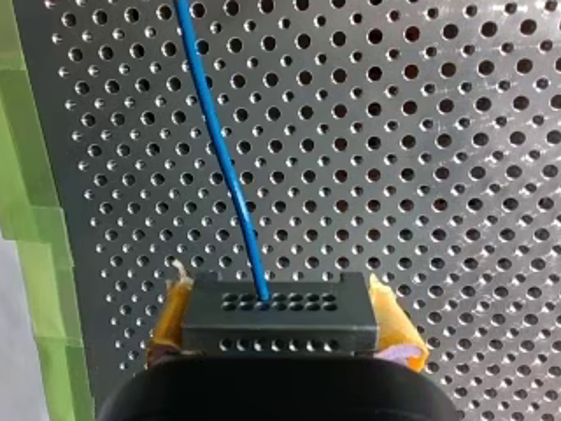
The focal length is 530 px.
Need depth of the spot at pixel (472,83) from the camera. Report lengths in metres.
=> roughly 0.301 metres
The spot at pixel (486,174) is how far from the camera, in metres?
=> roughly 0.318 metres
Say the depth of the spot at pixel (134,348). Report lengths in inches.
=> roughly 15.7 inches
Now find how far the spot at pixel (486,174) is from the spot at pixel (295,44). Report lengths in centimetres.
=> roughly 13.6 centimetres
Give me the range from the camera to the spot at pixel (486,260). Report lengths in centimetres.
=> roughly 33.7 centimetres
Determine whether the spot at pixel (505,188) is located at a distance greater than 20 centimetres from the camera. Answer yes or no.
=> yes
